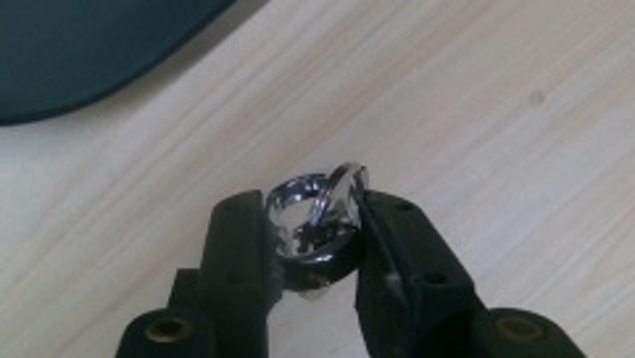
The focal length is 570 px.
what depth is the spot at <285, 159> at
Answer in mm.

199

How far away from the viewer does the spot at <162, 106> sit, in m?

0.183

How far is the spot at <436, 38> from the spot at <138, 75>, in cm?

10.4

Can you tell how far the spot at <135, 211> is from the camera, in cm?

18.5

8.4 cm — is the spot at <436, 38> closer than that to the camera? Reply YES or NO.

NO.

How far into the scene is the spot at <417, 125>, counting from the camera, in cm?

21.2

